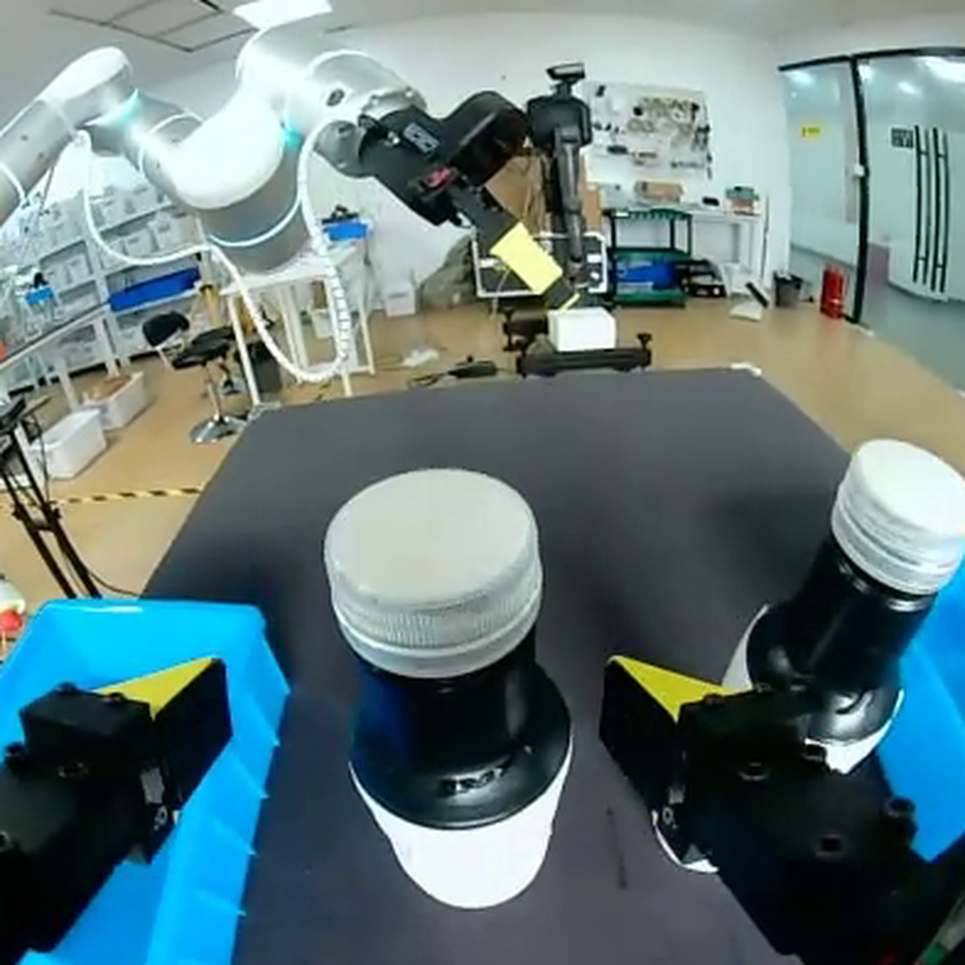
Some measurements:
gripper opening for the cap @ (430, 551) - 1.4 in
